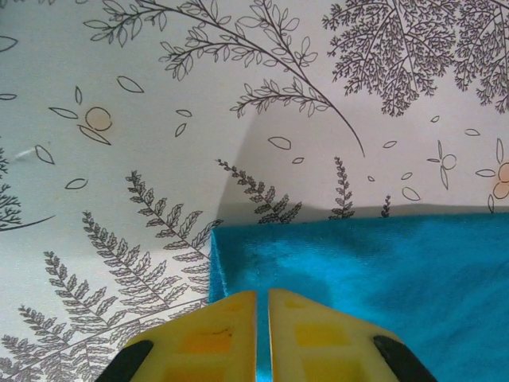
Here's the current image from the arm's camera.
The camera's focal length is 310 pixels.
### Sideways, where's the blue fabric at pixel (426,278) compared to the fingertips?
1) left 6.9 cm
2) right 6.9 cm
2)

